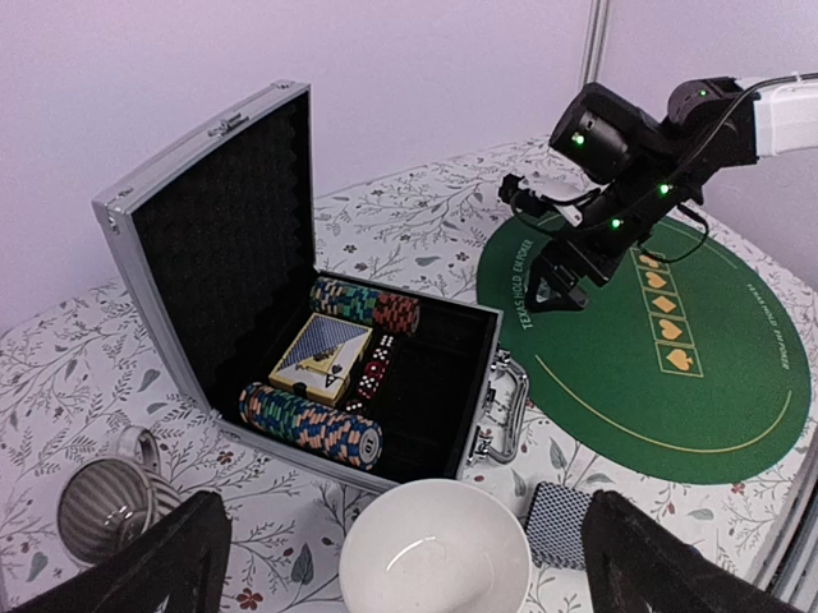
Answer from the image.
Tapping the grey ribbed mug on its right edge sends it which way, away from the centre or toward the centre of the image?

away from the centre

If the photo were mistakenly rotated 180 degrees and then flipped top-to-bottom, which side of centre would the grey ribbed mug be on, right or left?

right

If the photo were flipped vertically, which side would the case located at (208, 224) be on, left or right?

left

